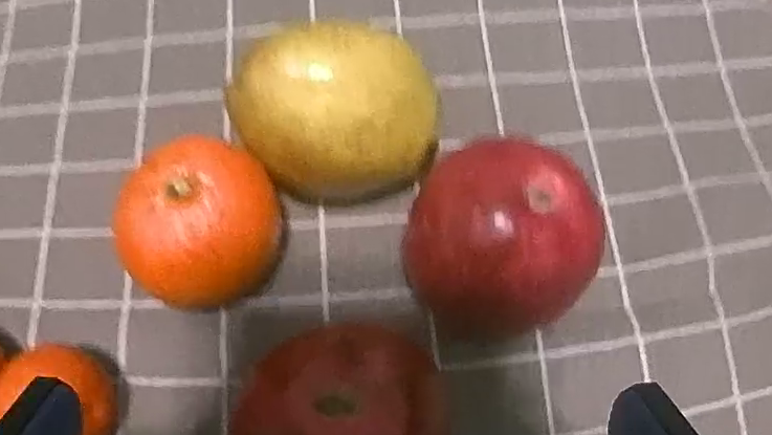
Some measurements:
Input: How wide is the yellow fruit near (x=333, y=105) where the fingers would close on it?
Output: 7 centimeters
Input: How much is the width of the big red apple near (x=503, y=246)?
Output: 7 centimeters
Input: How much distance separates the camera from the big red apple near (x=503, y=246)?
Output: 20 centimeters
